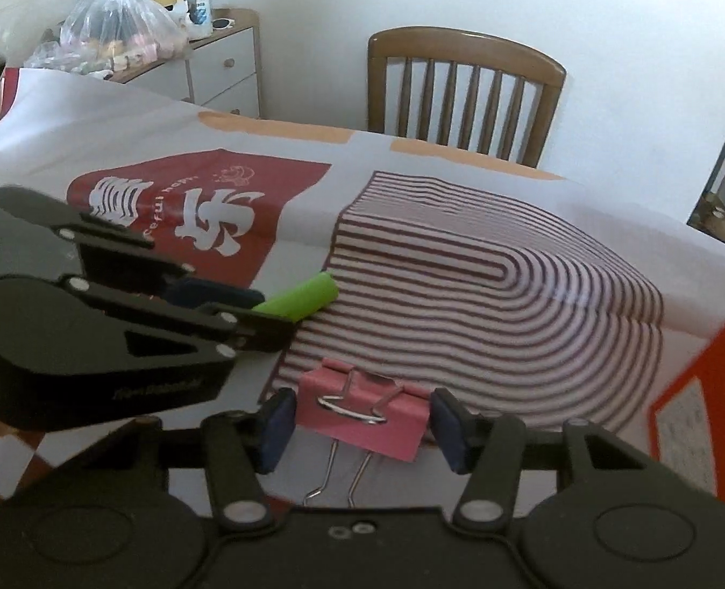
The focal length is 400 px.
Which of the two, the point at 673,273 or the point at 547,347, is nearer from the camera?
the point at 547,347

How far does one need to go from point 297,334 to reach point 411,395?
8.5cm

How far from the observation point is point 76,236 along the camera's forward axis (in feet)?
0.424

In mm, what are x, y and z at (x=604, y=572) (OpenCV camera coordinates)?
(33, 38, 37)

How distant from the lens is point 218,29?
74.5cm

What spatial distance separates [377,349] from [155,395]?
0.386ft

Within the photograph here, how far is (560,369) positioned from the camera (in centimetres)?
19.0

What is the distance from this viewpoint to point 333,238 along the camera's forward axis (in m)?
0.242

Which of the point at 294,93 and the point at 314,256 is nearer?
the point at 314,256

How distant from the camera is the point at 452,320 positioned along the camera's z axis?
20.9 cm

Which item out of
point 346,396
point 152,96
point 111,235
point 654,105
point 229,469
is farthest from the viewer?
point 654,105

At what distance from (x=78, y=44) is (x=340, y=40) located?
2.034 ft

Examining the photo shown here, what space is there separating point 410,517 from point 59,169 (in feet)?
1.536

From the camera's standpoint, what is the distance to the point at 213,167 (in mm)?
315

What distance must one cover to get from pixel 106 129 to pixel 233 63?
0.553 m

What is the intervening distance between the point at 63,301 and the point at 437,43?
2.999 ft

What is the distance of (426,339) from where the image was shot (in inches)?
7.91

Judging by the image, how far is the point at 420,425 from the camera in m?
0.128

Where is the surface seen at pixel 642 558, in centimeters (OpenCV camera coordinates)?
(4.0, 3.8, 3.7)

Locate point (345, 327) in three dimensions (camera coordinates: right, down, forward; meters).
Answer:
(-0.009, 0.017, 0.207)

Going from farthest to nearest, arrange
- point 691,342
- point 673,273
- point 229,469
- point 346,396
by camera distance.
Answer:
point 673,273 > point 691,342 > point 346,396 > point 229,469

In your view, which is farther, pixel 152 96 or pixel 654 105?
pixel 654 105

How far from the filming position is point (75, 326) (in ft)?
0.286
